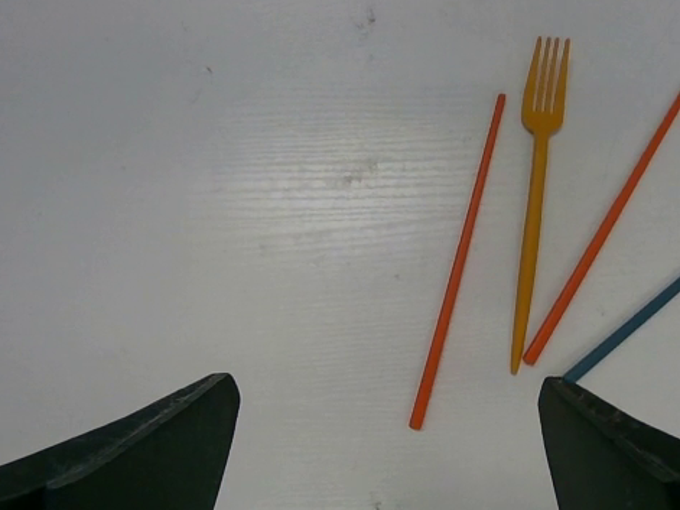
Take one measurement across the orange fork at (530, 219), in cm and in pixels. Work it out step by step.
Real size ≈ 18.5 cm
Endpoints: (514, 373), (551, 37)
Apparent size = √((551 - 514)² + (373 - 37)²) = 338 px
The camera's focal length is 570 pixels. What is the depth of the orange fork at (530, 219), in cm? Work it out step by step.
Depth = focal length · real size / apparent size = 570 · 18.5 / 338 = 31.2 cm
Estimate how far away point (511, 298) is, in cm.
30.6
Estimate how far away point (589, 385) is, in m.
0.303
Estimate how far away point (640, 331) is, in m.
0.302
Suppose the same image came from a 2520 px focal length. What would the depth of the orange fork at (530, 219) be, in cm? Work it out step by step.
Depth = focal length · real size / apparent size = 2520 · 18.5 / 338 = 137.9 cm
